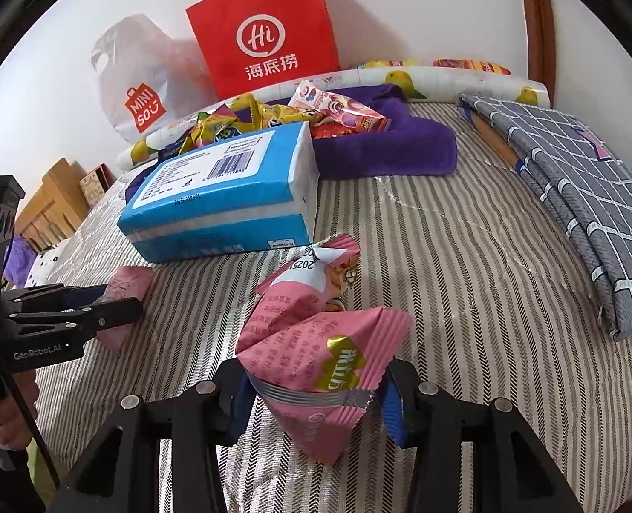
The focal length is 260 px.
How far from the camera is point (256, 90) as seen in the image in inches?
13.99

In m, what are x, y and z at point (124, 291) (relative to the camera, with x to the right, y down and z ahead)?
(-0.150, 0.025, 0.164)

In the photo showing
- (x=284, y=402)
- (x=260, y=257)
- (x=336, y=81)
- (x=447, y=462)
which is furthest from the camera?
(x=336, y=81)

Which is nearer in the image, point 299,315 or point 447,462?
point 447,462

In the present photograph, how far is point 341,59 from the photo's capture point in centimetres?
43.4

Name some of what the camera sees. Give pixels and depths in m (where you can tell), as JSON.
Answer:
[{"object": "striped bedcover", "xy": [460, 279], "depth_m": 0.135}, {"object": "folded grey checked cloth", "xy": [568, 185]}, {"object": "darker pink snack packet", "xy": [312, 343], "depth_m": 0.074}]

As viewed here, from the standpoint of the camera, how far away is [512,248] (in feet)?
0.461

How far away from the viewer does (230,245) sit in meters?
0.180

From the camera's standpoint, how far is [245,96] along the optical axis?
14.09 inches

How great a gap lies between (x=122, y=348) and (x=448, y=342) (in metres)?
0.218

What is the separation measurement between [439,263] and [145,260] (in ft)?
0.770

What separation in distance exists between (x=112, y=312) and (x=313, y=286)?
14.6cm

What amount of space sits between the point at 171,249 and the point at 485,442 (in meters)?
0.224

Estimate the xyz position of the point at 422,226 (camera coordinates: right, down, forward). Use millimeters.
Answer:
(72, -21, 169)

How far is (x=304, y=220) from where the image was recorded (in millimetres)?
160

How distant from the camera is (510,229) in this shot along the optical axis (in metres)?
0.151

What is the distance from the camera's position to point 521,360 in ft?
0.310

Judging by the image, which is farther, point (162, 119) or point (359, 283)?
point (162, 119)
